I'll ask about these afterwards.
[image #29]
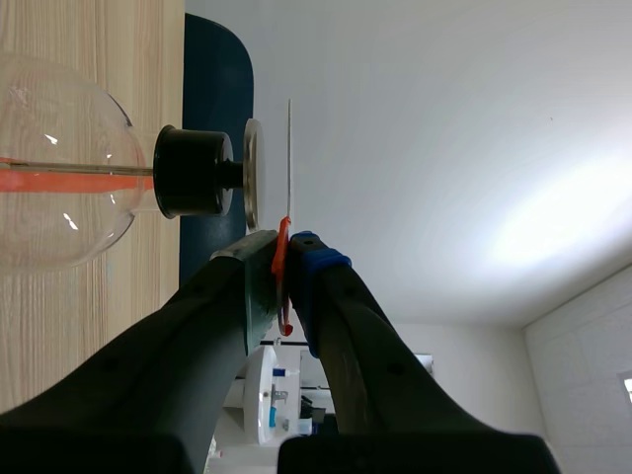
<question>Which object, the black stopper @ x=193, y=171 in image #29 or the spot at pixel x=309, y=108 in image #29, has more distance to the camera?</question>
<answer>The spot at pixel x=309, y=108 in image #29.</answer>
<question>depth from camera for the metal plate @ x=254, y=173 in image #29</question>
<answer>14.4 cm.</answer>
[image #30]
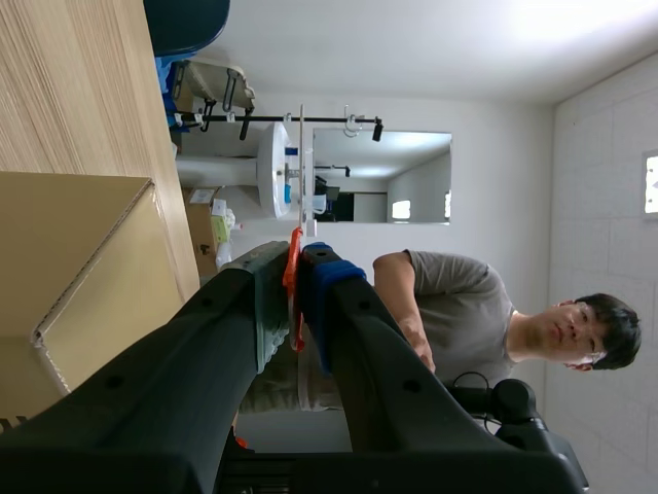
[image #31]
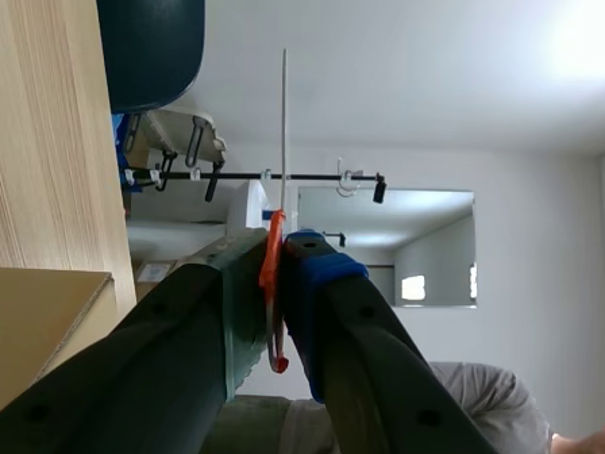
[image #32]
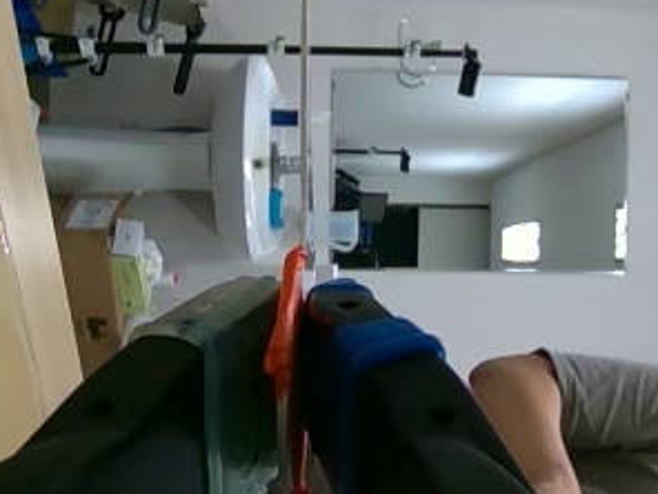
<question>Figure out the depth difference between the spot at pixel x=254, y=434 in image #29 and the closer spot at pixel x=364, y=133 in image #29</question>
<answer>92.9 cm.</answer>
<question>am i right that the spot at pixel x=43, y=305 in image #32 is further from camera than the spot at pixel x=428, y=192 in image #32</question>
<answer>No.</answer>
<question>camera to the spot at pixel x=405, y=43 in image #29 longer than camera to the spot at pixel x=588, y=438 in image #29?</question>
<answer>No.</answer>
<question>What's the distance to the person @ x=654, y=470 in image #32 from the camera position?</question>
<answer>96.5 cm.</answer>
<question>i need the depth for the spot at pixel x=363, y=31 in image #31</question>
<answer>158.8 cm.</answer>
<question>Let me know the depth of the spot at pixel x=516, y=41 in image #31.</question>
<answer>159.3 cm.</answer>
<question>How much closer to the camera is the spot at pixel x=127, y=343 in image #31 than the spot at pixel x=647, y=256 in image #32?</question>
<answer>241.6 cm.</answer>
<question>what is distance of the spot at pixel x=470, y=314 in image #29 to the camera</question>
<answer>240.6 cm.</answer>
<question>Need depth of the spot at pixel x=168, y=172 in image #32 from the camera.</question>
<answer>235.4 cm.</answer>
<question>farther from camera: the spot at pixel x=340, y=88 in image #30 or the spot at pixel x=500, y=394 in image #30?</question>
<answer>The spot at pixel x=340, y=88 in image #30.</answer>
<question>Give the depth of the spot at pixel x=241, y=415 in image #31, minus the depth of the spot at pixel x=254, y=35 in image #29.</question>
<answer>20.0 cm.</answer>
